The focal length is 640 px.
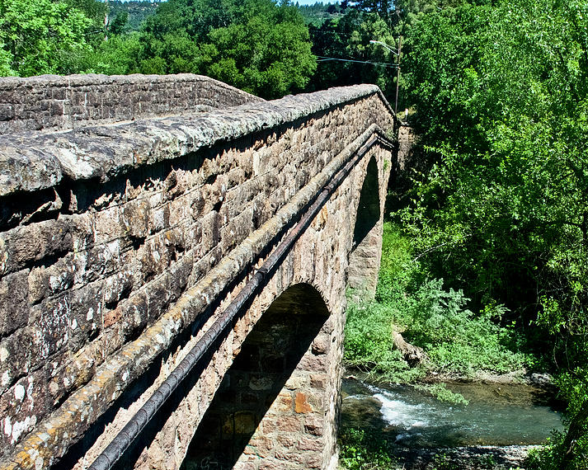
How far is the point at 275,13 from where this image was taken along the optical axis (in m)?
30.6

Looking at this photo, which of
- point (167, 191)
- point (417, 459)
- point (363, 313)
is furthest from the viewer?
point (363, 313)

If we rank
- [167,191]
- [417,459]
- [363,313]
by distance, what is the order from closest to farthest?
1. [167,191]
2. [417,459]
3. [363,313]

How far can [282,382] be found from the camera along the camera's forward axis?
276 inches

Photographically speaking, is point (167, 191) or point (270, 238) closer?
point (167, 191)

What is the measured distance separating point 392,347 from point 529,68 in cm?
614

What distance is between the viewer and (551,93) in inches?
392

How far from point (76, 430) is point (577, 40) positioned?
9996 millimetres

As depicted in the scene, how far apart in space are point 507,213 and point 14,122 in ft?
26.6

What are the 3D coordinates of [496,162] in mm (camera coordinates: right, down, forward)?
(4257, -1520, 13431)

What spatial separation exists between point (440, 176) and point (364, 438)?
8.17 m

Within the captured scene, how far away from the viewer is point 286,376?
277 inches

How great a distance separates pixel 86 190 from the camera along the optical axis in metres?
1.99

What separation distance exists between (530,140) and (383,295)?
7285mm

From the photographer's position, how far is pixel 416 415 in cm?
1122

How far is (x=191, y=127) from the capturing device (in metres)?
2.75

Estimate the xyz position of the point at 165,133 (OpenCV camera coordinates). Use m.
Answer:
(-0.50, -0.39, 2.49)

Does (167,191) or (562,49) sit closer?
(167,191)

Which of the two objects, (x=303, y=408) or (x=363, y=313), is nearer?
(x=303, y=408)

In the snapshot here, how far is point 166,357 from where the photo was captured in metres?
2.56

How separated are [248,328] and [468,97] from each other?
1279 centimetres

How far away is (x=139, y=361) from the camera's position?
89.7 inches

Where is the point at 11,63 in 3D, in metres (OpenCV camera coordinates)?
(-5.48, -3.32, 12.61)
